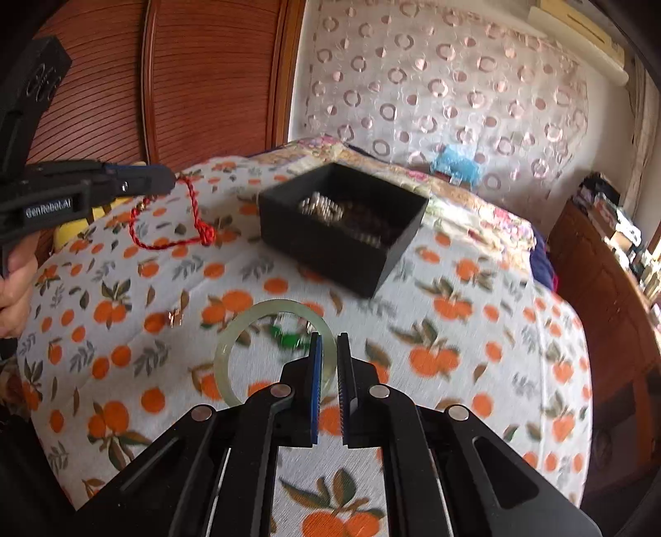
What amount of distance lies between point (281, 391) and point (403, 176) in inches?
51.49

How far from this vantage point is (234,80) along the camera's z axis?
2.607 feet

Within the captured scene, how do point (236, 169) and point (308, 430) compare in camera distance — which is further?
point (236, 169)

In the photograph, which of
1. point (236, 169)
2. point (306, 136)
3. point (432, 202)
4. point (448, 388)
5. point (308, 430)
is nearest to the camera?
point (308, 430)

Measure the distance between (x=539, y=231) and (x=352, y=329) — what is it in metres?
2.201

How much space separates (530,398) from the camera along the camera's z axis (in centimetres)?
15.5

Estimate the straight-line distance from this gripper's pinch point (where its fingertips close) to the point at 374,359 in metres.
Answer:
0.062

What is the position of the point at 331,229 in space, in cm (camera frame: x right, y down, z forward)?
(0.1, -3.7, 19.0)

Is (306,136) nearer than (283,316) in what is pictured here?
No

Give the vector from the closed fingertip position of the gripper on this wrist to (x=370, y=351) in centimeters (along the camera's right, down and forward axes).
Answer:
(2.9, 1.7, 5.3)

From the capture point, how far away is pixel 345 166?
0.929ft

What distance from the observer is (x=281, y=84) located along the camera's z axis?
103.0 centimetres

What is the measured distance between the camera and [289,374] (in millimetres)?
90

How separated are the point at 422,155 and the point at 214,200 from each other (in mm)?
1919

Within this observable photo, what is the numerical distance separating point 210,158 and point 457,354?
1143mm

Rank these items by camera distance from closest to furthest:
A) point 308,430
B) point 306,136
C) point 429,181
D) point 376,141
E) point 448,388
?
1. point 308,430
2. point 448,388
3. point 429,181
4. point 376,141
5. point 306,136

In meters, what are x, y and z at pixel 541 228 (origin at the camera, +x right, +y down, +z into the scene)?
(1.725, -0.409, 1.505)

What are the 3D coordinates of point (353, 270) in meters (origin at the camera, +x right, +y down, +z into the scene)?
(0.019, -0.006, 0.203)

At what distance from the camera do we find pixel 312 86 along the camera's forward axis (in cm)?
174.1

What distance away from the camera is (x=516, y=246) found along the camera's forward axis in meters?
0.916

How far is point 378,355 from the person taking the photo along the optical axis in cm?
18.0

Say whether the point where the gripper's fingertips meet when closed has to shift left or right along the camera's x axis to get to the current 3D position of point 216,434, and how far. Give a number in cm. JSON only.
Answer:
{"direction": "left", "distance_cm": 3.6}

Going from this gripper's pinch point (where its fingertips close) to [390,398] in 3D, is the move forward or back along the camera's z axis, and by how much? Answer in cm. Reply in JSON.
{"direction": "back", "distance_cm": 5.6}

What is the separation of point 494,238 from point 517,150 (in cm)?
110.1

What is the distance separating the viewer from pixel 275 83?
995mm

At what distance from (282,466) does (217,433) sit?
0.271ft
